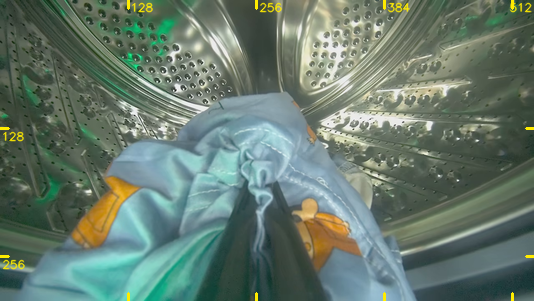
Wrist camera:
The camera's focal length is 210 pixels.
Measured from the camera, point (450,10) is 0.23 metres away.
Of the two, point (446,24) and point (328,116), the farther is point (328,116).
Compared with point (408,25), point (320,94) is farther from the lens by 0.08 metres.
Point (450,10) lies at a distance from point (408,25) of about 0.05 metres.
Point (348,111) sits 0.33 metres from the camera.
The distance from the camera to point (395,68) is 0.29 metres.
